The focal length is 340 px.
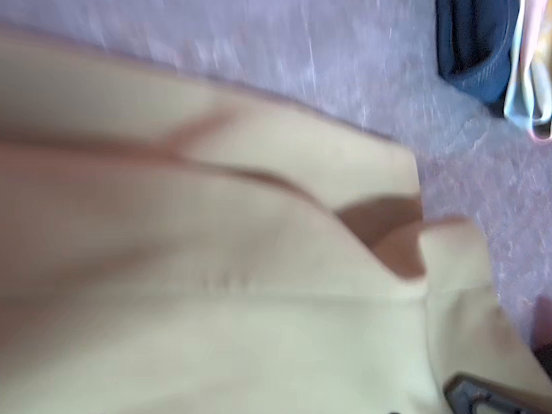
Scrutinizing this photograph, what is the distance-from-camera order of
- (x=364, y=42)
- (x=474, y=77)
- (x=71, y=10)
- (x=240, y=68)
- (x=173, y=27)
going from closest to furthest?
1. (x=71, y=10)
2. (x=173, y=27)
3. (x=240, y=68)
4. (x=364, y=42)
5. (x=474, y=77)

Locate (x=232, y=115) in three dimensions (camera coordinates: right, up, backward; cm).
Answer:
(-2.7, 4.9, -20.3)

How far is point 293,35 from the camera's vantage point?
0.24 metres

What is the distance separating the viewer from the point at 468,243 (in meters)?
0.22

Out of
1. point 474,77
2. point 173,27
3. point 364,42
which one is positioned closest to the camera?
point 173,27

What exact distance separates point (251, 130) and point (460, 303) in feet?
0.52

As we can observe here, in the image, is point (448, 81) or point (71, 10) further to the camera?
point (448, 81)

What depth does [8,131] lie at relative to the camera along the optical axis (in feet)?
0.45

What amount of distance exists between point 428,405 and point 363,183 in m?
0.14

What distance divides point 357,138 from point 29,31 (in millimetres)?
201

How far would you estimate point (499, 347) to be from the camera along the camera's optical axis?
19.9 cm

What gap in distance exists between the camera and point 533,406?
18.1 cm

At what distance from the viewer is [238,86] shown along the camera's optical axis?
209 mm

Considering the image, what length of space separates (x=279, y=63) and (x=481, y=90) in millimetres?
212

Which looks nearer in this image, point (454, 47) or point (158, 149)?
point (158, 149)

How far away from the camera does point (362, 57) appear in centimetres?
27.9

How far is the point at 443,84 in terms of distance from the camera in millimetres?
344

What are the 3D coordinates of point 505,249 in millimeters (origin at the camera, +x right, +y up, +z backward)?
(241, -44, -384)

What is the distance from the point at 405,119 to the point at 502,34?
98 millimetres

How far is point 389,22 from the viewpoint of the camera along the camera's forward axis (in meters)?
0.30

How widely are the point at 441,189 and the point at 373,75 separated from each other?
4.59 inches

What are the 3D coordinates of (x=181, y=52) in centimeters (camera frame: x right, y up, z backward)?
(-5.3, 7.8, -19.0)
